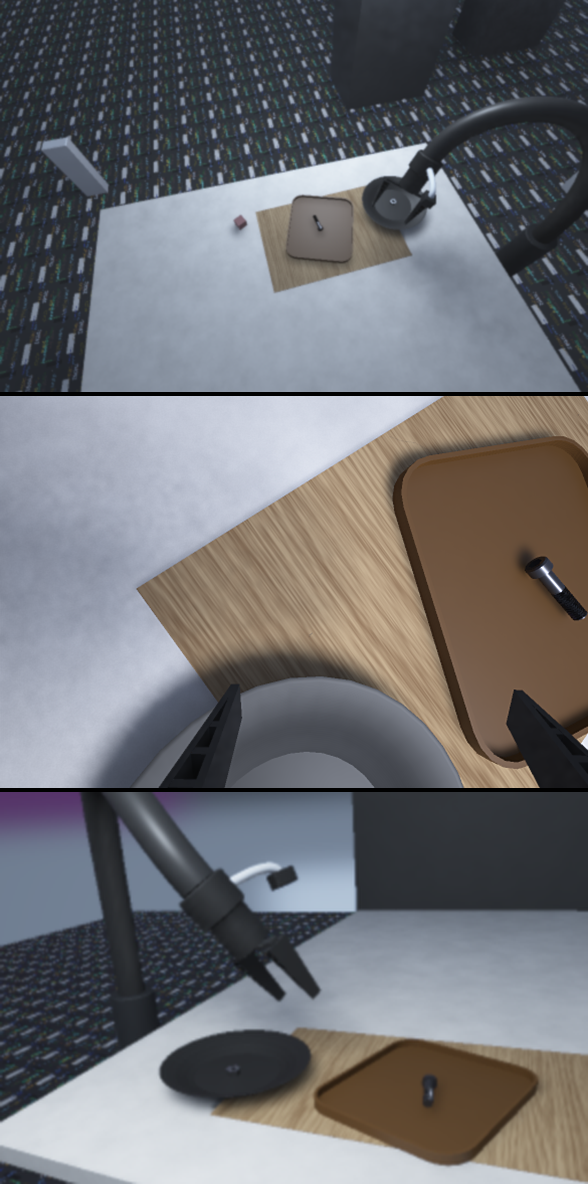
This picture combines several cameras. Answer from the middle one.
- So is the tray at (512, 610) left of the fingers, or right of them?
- Right.
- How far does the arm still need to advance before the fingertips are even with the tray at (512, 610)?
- 137 millimeters.
